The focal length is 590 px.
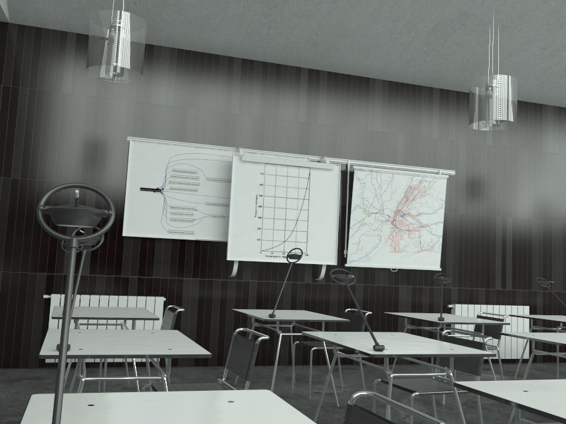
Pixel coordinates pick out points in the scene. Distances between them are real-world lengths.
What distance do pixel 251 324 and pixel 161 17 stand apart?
3195 mm

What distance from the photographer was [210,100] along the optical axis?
618 centimetres

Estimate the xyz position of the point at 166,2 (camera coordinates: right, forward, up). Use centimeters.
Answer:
(-109, 550, 197)

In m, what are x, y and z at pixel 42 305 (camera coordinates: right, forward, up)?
(-2.25, 5.43, -0.88)

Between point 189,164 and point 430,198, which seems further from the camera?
point 430,198

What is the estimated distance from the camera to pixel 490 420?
432 centimetres

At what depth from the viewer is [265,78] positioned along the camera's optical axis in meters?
6.42

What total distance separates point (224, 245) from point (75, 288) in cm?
353

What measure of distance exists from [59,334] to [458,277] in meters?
5.15

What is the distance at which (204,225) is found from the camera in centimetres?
597

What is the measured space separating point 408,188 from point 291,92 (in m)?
1.70

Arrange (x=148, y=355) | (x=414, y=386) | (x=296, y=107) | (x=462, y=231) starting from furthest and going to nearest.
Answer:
(x=462, y=231) > (x=296, y=107) > (x=414, y=386) > (x=148, y=355)

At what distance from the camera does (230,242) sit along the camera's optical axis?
19.2 ft

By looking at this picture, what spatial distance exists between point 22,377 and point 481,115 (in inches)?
172

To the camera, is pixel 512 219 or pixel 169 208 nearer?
pixel 169 208

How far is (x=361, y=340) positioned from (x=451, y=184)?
4.21 m

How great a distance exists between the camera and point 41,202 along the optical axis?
116 centimetres

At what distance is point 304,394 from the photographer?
4.87 m

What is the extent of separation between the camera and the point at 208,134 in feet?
20.1

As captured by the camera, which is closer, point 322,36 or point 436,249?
point 322,36

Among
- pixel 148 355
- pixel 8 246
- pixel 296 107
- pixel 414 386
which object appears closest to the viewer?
pixel 148 355

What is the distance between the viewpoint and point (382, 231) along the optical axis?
259 inches

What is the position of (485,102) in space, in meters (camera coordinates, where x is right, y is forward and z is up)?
(1.59, 4.68, 0.86)
